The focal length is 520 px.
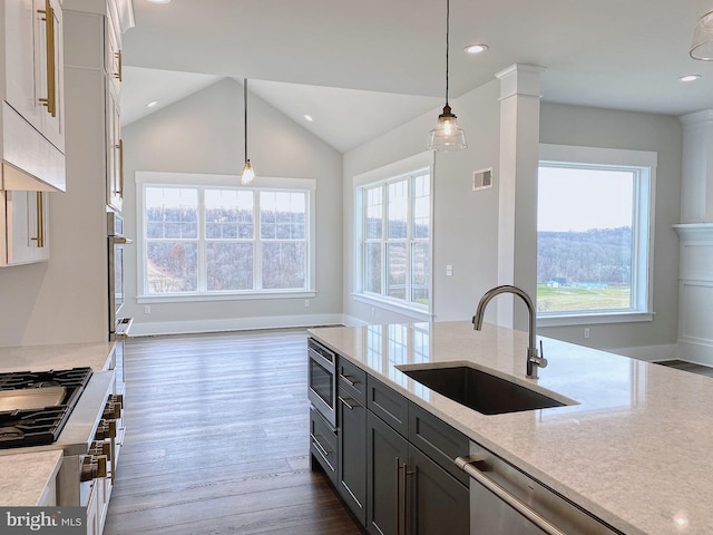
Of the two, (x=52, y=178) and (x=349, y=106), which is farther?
(x=349, y=106)

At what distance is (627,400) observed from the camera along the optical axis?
170 centimetres

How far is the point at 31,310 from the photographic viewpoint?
8.71 feet

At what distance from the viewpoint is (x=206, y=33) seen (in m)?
3.72

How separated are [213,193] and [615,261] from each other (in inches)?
229

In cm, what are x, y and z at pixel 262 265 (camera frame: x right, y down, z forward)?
(-155, -3, 857)

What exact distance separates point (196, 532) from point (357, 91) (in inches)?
209

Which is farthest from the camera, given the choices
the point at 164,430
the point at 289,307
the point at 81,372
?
the point at 289,307

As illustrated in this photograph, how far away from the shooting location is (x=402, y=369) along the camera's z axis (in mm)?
2236

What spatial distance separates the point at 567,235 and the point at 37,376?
530 cm

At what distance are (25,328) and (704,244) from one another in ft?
21.3

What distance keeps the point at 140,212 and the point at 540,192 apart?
18.5 ft

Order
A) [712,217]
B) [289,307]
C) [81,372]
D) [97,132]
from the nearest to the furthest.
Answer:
[81,372] < [97,132] < [712,217] < [289,307]

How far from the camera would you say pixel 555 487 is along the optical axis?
3.76 feet

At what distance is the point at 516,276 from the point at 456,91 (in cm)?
198

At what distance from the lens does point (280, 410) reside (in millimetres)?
4324

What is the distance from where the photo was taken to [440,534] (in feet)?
5.61

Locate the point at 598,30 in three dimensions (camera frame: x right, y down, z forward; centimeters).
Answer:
(169, -165, 363)

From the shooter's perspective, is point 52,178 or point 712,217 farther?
point 712,217

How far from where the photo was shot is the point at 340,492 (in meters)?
2.68

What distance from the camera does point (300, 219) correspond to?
346 inches

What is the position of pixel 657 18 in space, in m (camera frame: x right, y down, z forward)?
(1.98, -1.64, 3.42)

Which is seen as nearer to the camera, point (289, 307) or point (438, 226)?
point (438, 226)
